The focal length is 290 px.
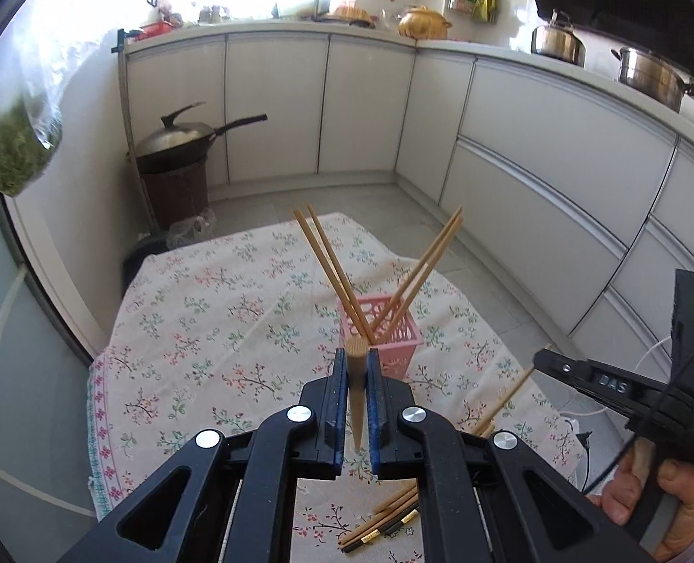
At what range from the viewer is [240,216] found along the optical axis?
112.8 cm

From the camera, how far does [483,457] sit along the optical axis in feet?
0.202

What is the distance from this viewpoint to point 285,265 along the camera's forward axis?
1.662ft

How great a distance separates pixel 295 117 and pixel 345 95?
0.233 metres

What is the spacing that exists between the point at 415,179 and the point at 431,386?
44.12 inches

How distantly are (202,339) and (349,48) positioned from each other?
118.1cm

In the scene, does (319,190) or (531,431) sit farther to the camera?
(319,190)

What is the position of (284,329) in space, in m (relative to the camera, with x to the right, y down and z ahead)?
(-0.089, 0.068, 0.410)

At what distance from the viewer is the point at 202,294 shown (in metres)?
0.434

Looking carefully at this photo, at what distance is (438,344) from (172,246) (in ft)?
2.462

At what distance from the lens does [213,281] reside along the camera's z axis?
1.511 ft

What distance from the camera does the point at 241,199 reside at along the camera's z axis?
1222mm

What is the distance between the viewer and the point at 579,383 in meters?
0.133

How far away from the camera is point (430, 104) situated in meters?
1.033

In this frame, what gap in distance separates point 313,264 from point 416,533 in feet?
1.444

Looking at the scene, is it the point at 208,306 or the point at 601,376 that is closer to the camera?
the point at 601,376

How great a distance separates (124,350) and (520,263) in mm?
1026

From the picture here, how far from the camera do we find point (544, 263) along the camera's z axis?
2.390 feet

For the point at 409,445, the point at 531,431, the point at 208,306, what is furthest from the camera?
the point at 208,306

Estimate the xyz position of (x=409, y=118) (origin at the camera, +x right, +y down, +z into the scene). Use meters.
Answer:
(0.284, -0.759, 1.186)

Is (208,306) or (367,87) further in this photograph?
(367,87)

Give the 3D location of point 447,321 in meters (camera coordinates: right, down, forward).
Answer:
(0.160, 0.064, 0.447)

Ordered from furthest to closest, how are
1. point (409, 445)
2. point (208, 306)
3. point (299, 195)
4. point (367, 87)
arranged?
1. point (299, 195)
2. point (367, 87)
3. point (208, 306)
4. point (409, 445)
